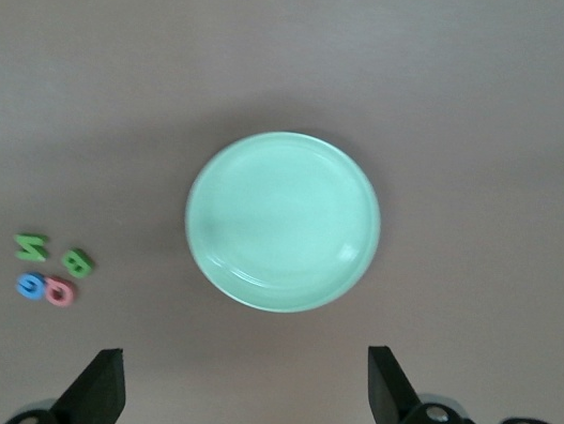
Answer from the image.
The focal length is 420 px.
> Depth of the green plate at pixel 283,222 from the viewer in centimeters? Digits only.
45.4
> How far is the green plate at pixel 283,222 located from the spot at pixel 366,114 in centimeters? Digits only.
14.3
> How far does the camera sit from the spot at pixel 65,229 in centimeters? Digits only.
46.6
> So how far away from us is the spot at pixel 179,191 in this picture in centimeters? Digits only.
44.9
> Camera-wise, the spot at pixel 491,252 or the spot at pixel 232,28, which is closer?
spot at pixel 232,28
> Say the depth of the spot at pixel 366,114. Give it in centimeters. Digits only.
41.9
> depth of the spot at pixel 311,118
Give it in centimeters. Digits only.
42.2
